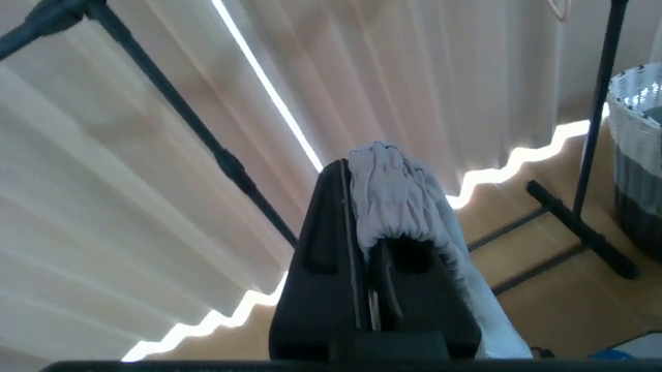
What's the camera's distance to the spot at pixel [96, 309]? -> 44.7 inches
How far away from the viewer does the spot at pixel [471, 50] sit? -> 35.0 inches
I need to know: is the spot at pixel [119, 79] over 10 inches from the camera? -> yes
